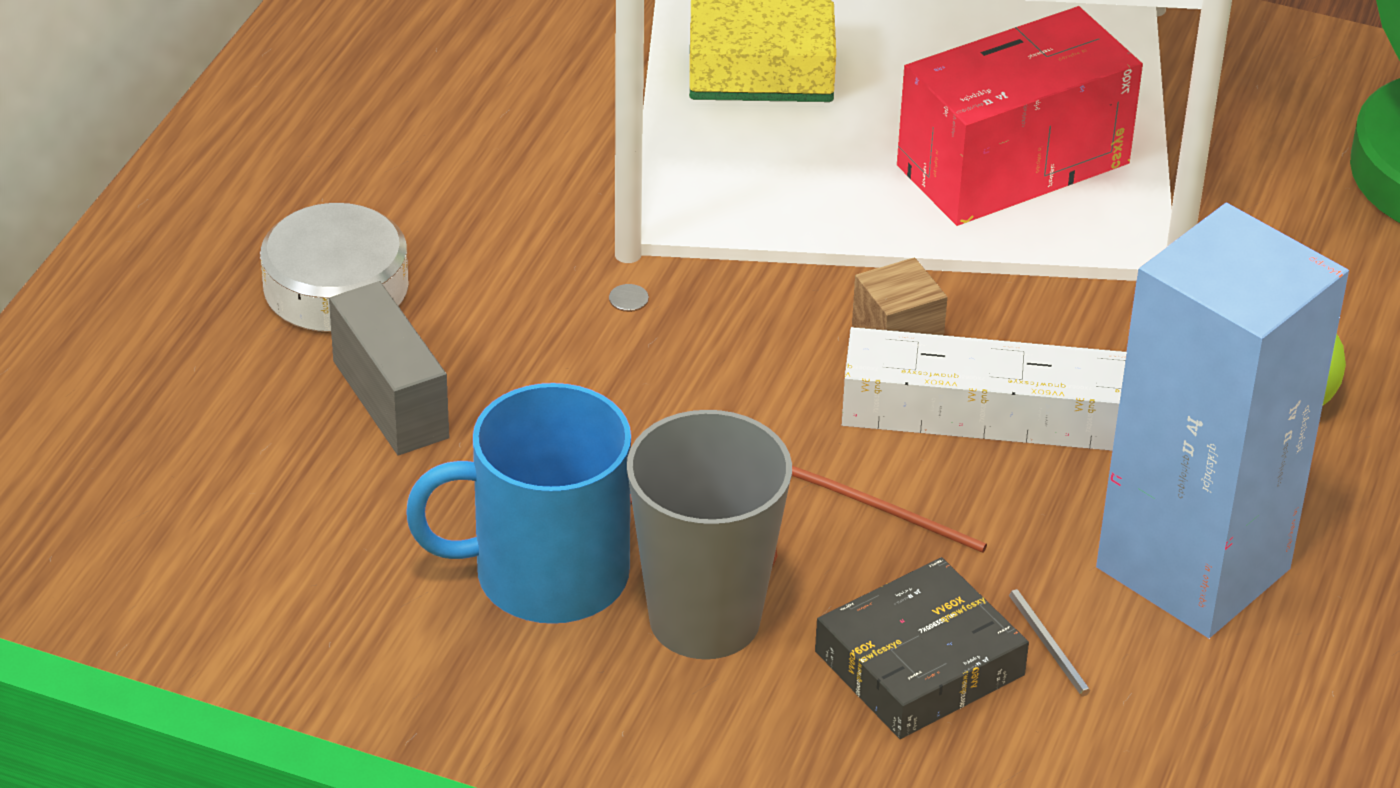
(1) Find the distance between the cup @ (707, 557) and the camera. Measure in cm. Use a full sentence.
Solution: The range from the camera to the cup @ (707, 557) is 170 cm.
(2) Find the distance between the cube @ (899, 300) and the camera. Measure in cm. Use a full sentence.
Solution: The range from the camera to the cube @ (899, 300) is 192 cm.
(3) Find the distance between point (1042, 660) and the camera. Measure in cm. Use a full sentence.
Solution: The range from the camera to point (1042, 660) is 176 cm.
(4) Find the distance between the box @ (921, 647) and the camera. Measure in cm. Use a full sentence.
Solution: The range from the camera to the box @ (921, 647) is 173 cm.
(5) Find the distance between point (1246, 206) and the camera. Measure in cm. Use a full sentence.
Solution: The range from the camera to point (1246, 206) is 205 cm.
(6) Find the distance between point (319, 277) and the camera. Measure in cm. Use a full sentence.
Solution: The range from the camera to point (319, 277) is 193 cm.
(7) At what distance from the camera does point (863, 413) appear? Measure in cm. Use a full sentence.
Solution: Point (863, 413) appears at a camera distance of 189 cm.
